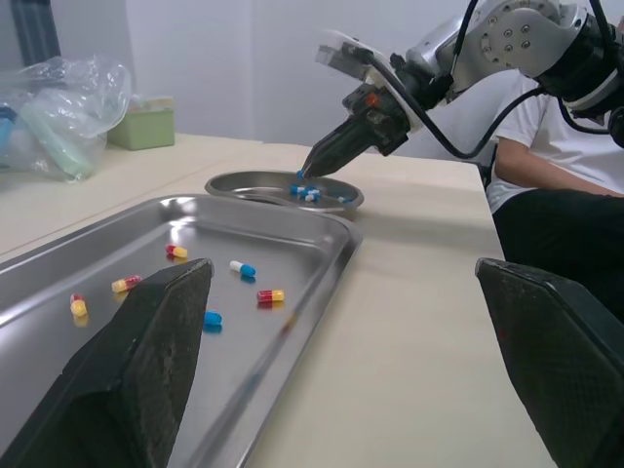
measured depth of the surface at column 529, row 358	78mm
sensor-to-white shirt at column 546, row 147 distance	969mm
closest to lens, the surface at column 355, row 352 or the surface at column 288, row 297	the surface at column 355, row 352
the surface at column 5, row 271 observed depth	239mm
